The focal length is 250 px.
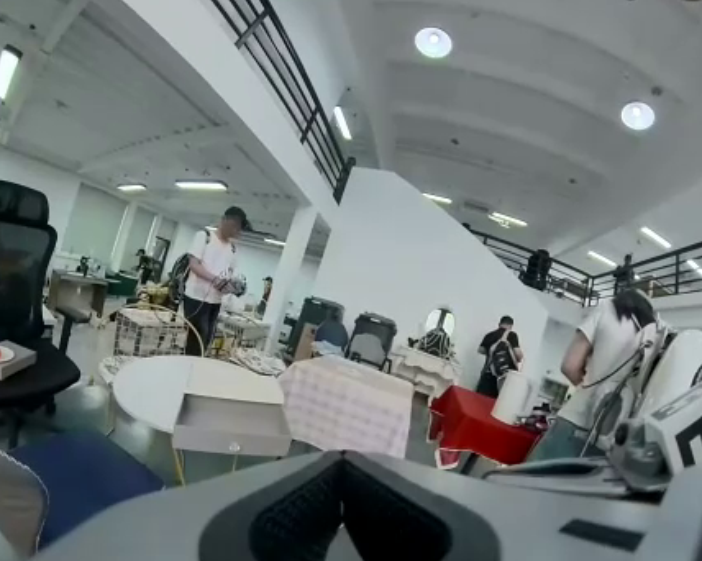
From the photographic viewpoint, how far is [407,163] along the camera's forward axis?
743.6cm

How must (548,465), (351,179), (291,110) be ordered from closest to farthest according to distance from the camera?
(548,465), (291,110), (351,179)

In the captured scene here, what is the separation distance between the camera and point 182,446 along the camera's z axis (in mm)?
337

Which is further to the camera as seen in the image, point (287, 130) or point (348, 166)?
point (348, 166)

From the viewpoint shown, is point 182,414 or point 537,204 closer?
point 182,414

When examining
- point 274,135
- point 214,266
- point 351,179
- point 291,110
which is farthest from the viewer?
point 351,179

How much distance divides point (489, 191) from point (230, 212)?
7693 mm

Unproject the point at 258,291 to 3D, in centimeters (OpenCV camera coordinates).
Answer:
(-246.5, 23.3, 640.0)

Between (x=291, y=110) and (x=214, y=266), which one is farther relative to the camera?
(x=291, y=110)

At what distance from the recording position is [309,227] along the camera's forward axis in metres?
3.817

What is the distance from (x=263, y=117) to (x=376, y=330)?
111.29 inches

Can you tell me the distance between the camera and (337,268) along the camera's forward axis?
4394 millimetres

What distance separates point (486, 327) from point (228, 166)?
4.832 m

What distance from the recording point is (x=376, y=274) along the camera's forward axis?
422.9 cm

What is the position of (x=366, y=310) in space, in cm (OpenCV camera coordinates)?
(26.0, 49.8, 410.1)

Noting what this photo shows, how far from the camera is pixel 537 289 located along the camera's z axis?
525.6cm

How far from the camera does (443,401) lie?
1.433 metres

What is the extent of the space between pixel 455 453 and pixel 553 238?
31.618ft

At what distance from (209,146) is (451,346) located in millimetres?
4571

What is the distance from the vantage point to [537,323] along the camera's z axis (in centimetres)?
363.7

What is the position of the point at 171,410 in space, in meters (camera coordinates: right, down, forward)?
(-0.419, 0.284, 0.440)

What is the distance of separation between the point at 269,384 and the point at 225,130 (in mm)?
3060

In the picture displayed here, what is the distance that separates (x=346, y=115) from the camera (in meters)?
5.744
